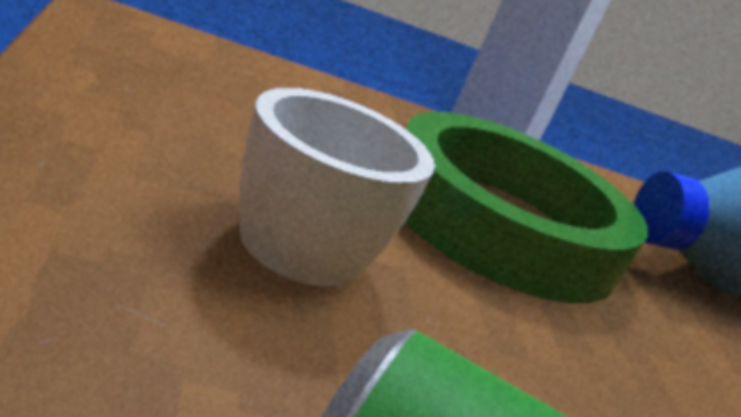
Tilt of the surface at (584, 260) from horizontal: 90°
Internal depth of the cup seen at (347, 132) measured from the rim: 4 cm
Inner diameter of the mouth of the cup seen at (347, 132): 5 cm
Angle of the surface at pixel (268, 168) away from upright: 5°
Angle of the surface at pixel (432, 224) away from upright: 0°
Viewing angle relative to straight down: 66°
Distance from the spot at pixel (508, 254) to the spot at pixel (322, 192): 9 cm
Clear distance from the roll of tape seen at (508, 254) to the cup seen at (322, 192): 3 cm
